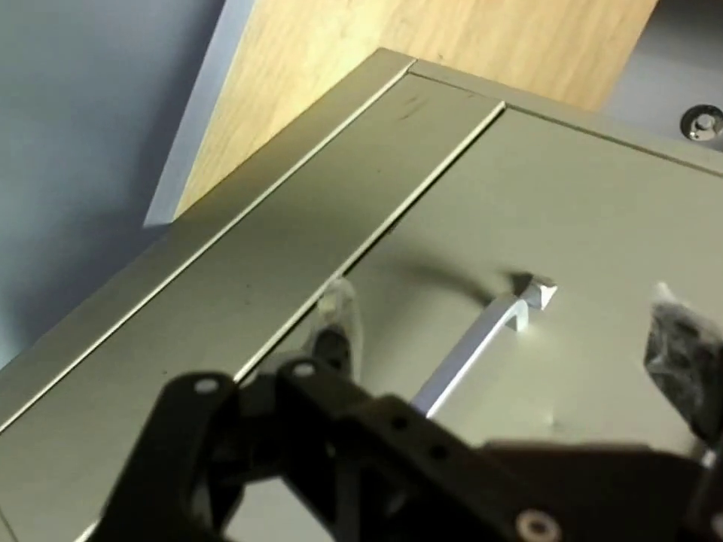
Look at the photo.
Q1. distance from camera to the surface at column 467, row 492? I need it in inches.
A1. 2.9

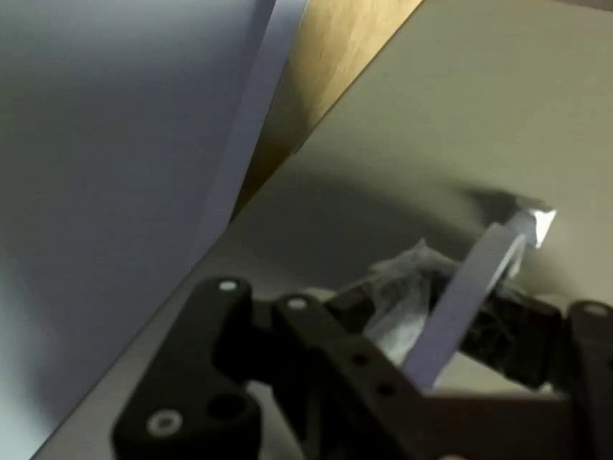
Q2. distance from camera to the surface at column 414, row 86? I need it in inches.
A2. 9.9

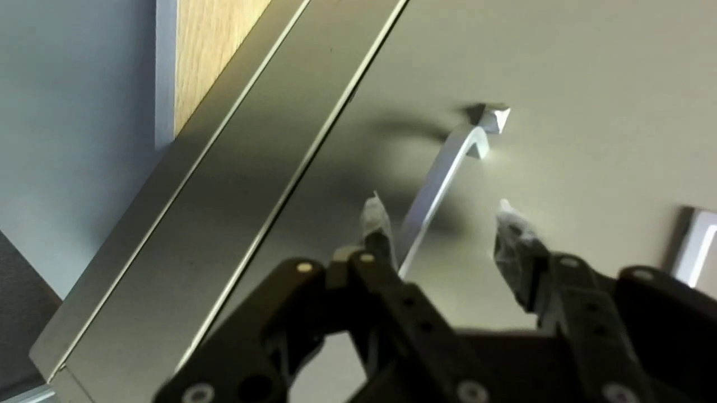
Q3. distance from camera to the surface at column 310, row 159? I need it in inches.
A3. 10.4

